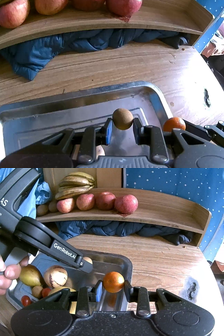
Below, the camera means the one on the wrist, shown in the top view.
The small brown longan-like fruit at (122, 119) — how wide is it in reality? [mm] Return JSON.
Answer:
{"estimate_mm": 22}
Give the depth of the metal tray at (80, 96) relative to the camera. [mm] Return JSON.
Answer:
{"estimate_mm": 174}
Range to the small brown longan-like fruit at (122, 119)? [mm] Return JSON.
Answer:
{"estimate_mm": 125}
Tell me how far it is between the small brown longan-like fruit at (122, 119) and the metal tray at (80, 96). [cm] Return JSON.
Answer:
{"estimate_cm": 8.0}
